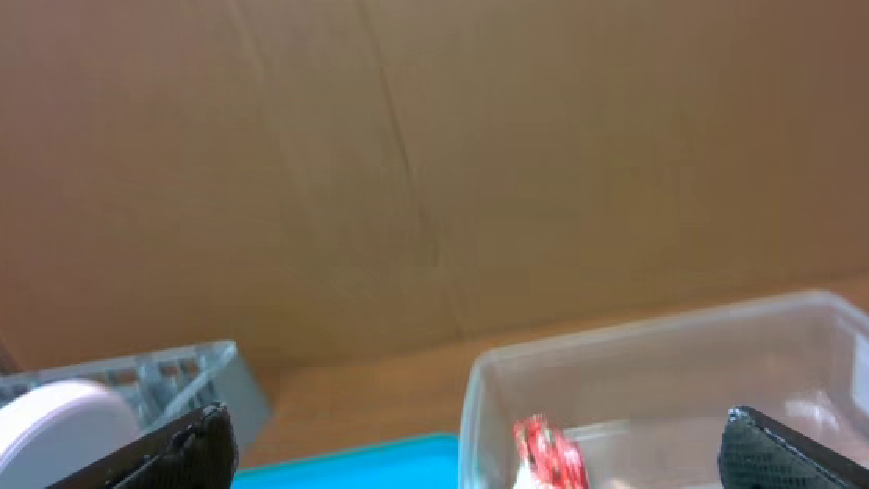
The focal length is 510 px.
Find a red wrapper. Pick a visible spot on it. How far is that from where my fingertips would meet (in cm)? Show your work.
Where the fingertips would meet: at (474, 432), depth ≈ 9.5 cm
Red wrapper: at (550, 453), depth ≈ 42.0 cm
Ahead = object depth - fingertip depth = 42.0 - 9.5 = 32.5 cm
Right of the fingertips ≈ 6.3 cm
Down from the fingertips ≈ 13.8 cm
Distance = sqrt(ahead^2 + right^2 + down^2) = sqrt(32.5^2 + 6.3^2 + 13.8^2) = 35.9 cm
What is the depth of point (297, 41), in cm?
56.9
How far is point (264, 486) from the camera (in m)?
0.521
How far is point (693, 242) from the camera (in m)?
0.627
